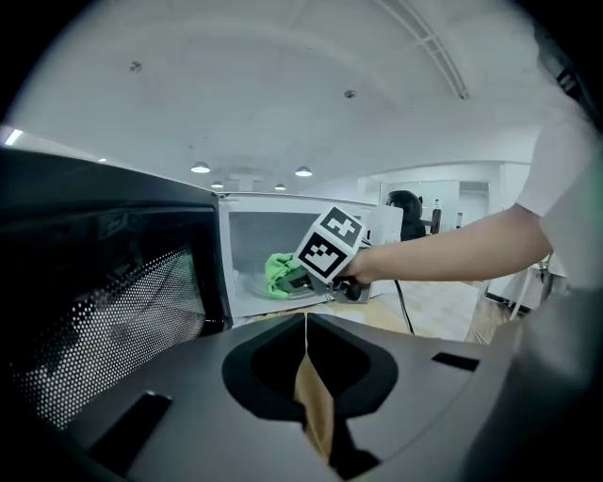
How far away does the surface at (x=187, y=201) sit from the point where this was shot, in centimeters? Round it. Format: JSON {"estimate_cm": 12}
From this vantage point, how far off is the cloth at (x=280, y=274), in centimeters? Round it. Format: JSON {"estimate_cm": 27}
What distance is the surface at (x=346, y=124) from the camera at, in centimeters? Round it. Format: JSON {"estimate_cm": 265}
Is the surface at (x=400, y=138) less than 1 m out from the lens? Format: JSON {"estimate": false}
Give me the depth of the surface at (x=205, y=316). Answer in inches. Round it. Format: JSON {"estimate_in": 7}
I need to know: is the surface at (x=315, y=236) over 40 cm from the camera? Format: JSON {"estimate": false}
